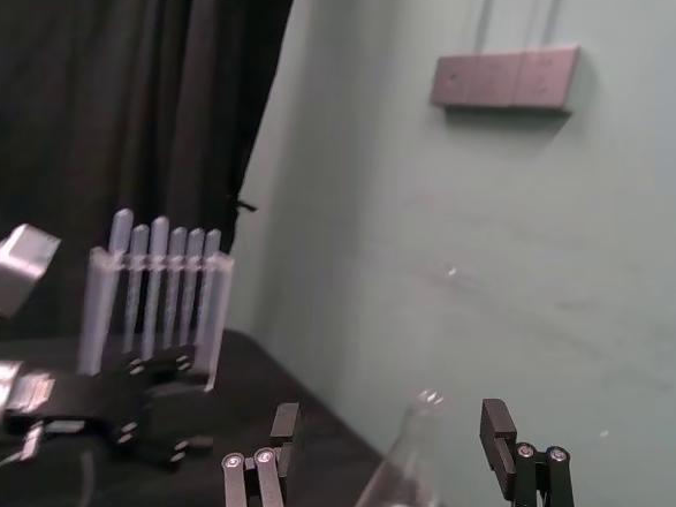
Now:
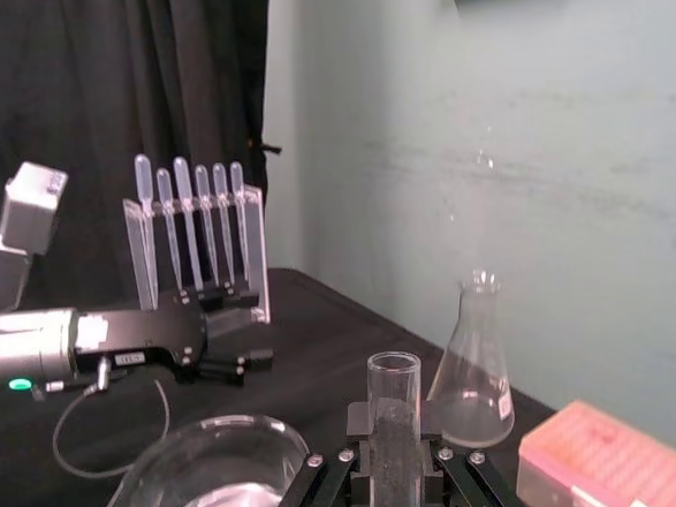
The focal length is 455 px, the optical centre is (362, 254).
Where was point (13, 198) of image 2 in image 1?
[2, 260]
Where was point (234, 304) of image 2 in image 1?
[185, 379]
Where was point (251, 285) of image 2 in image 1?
[202, 349]
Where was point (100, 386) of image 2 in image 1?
[28, 454]
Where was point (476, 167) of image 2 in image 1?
[437, 272]
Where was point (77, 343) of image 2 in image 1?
[15, 401]
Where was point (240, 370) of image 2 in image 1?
[176, 456]
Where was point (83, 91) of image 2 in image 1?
[74, 116]
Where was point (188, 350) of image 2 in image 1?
[129, 428]
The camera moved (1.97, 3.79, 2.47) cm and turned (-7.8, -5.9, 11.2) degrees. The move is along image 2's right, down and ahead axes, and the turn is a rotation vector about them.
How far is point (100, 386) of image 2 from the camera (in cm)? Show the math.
Match in image 1: (28, 454)
Lens distortion: small
Corrected for the turn = (28, 454) rotated by (7.8, 5.9, -11.2) degrees = (144, 424)
Shift in x = 144 - 100 = 44 px
Pixels from centre = 144 - 362 = -218 px
Depth = (focal length · move right - pixels from centre · move ahead) / shift = (455 · 1.97 - (-218) · 2.47) / 44 = (896.35 - (-538.46)) / 44 = 1434.81 / 44 = 32.6 cm
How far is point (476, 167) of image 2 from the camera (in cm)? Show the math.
Match in image 1: (437, 272)
Lens distortion: small
Corrected for the turn = (437, 272) rotated by (7.8, 5.9, -11.2) degrees = (483, 190)
Shift in y = 190 - 167 = 23 px
Pixels from centre = 190 - 254 = -64 px
Depth = (focal length · move down - pixels from centre · move ahead) / shift = (455 · 3.79 - (-64) · 2.47) / 23 = (1724.45 - (-158.08)) / 23 = 1882.53 / 23 = 81.8 cm
